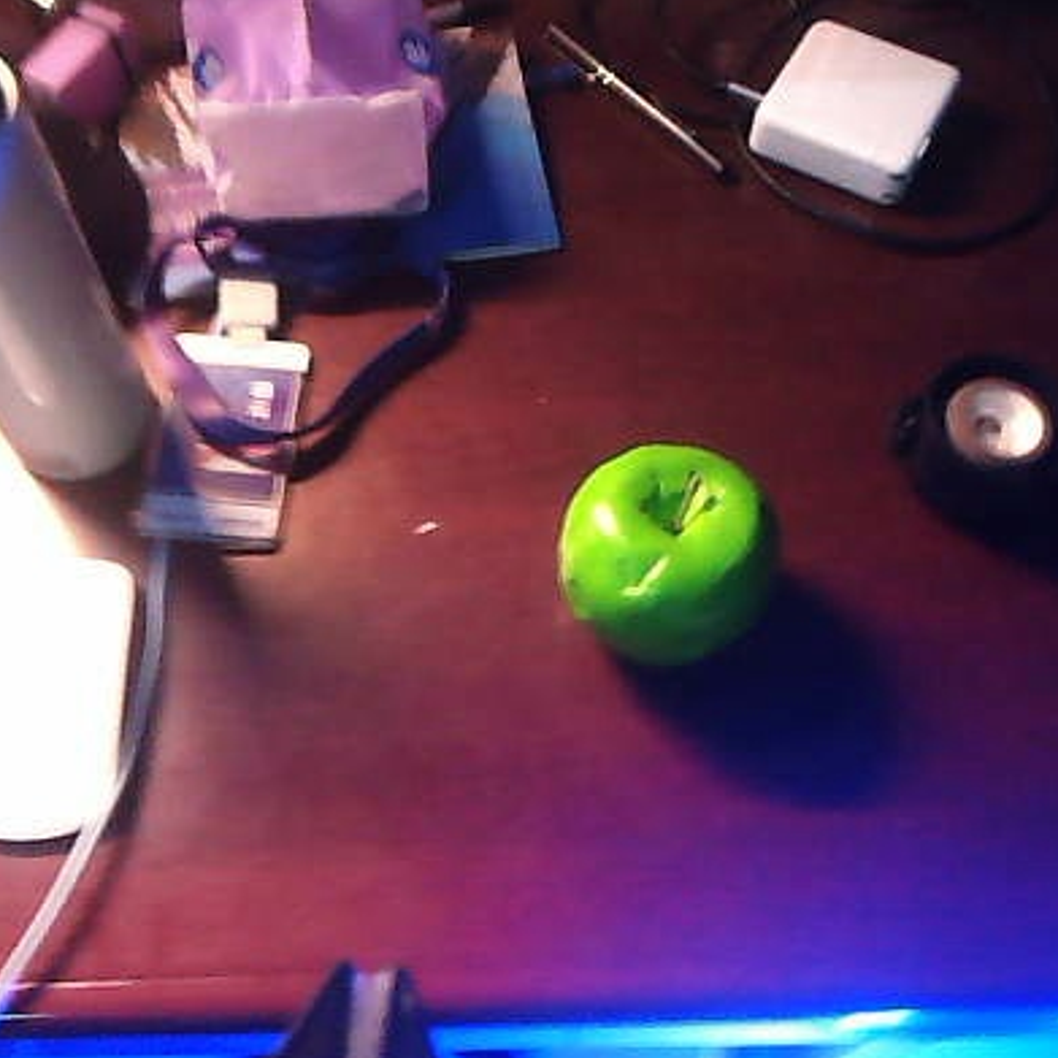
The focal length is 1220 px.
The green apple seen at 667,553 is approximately 7.8 centimetres in width.
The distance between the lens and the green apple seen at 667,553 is 43.0 centimetres.
